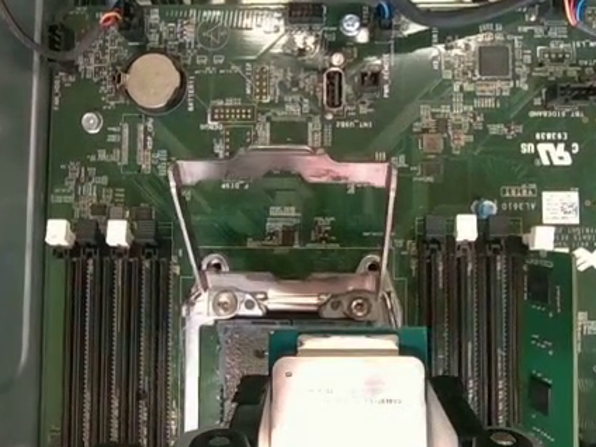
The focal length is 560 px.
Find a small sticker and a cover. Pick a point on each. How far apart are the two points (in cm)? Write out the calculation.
Small sticker: pixel (557, 204), depth ≈ 19.6 cm
Cover: pixel (286, 169), depth ≈ 20.0 cm
Gap in the image plane ≈ 9.7 cm
Depth gap = 20.0 - 19.6 = 0.4 cm
Straight-line distance = √(gap in the image plane² + depth gap²) = √(9.7² + 0.4²) = 9.7 cm
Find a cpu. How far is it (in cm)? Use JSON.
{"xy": [343, 428], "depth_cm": 15.1}
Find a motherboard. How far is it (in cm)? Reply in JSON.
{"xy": [487, 120], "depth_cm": 19.9}
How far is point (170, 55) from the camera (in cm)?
20.0
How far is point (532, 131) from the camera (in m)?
0.198
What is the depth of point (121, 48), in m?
0.205
